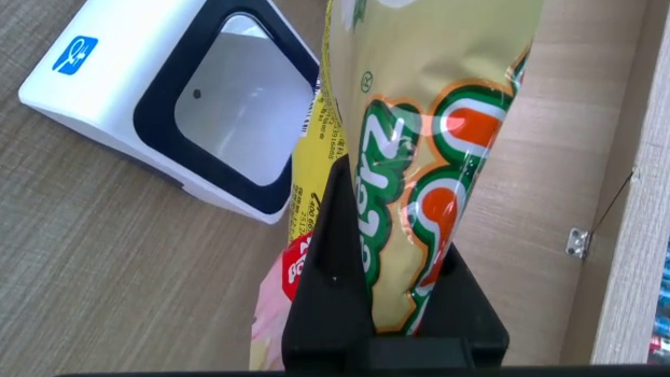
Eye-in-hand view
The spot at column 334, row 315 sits 2.8 in from the camera.
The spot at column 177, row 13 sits 5.1 in from the camera.
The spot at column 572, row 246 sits 14.1 in from the camera.
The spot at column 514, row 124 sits 16.4 in from the camera.
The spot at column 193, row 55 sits 5.4 in from the camera.
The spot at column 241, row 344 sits 10.7 in from the camera.
